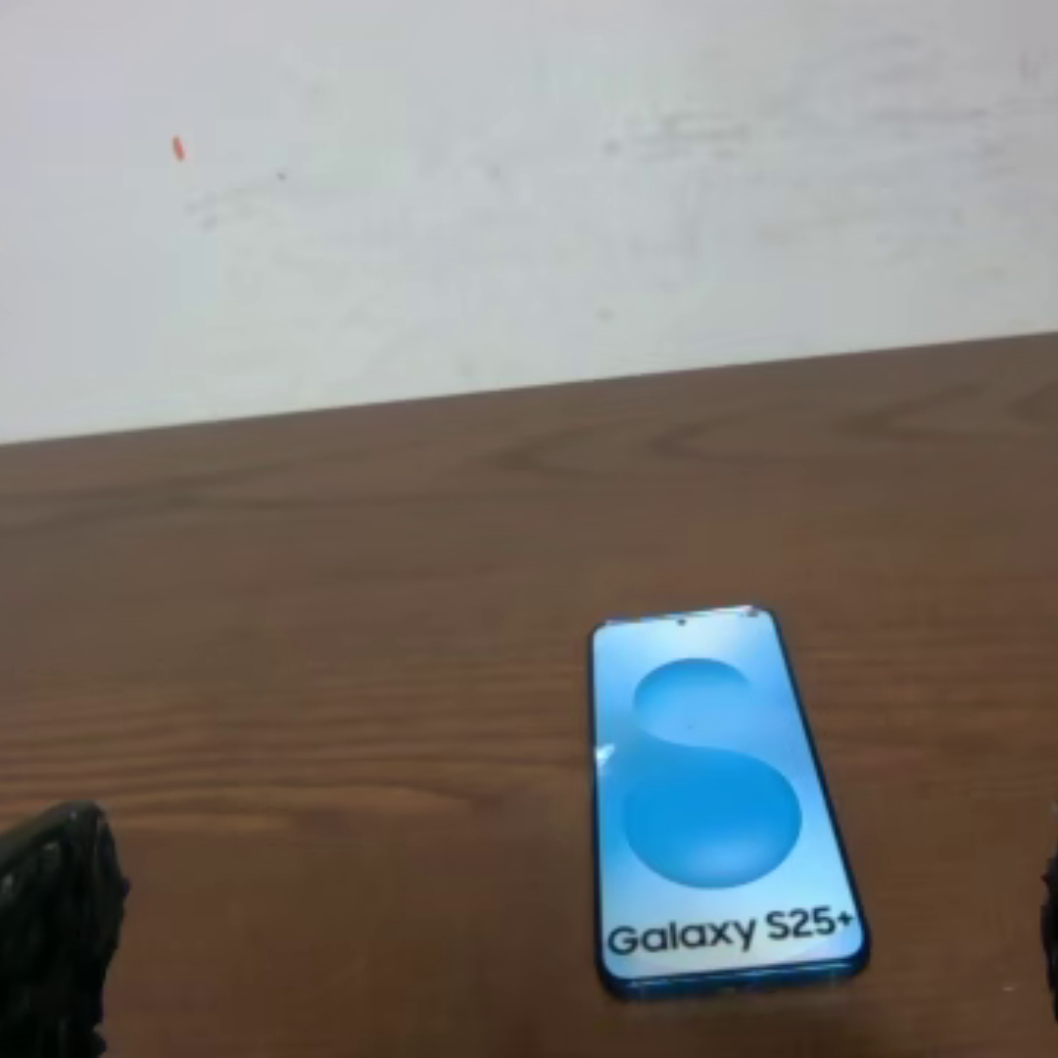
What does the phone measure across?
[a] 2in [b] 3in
b

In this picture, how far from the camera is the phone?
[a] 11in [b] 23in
a

